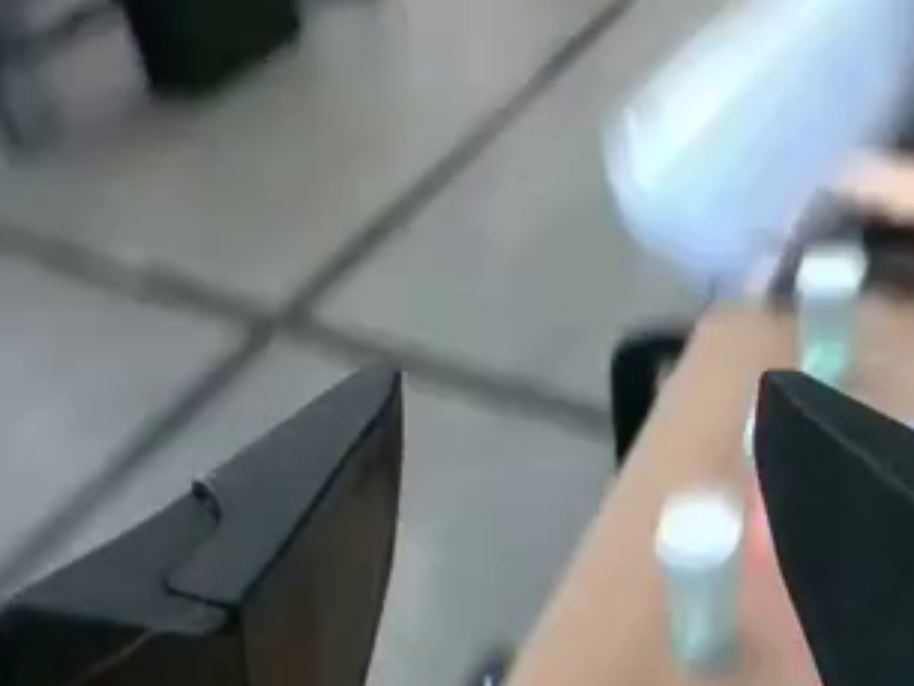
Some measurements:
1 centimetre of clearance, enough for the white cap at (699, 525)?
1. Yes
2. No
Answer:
2
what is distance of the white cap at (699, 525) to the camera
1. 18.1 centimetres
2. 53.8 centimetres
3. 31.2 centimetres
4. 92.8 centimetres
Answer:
3
